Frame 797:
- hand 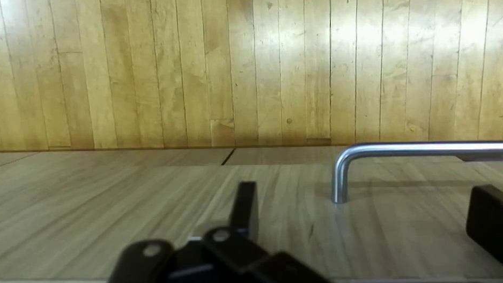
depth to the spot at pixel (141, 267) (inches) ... 4.0
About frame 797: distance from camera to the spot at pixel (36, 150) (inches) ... 40.3
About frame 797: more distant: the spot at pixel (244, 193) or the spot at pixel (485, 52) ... spot at pixel (485, 52)
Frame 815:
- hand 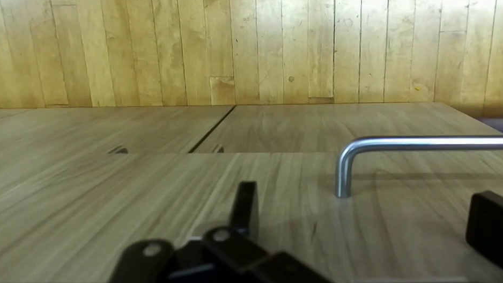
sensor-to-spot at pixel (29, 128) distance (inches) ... 27.6
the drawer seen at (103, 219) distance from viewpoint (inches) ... 7.2
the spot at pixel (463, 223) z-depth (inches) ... 6.2
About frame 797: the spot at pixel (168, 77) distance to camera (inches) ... 37.3
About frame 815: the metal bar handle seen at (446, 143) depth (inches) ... 6.9
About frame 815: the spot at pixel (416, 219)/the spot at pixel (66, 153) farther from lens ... spot at pixel (66, 153)
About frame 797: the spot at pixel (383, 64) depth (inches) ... 34.5
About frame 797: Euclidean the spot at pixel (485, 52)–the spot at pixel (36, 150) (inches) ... 43.1
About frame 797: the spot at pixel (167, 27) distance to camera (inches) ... 36.5
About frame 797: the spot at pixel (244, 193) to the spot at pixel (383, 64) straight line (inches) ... 32.1
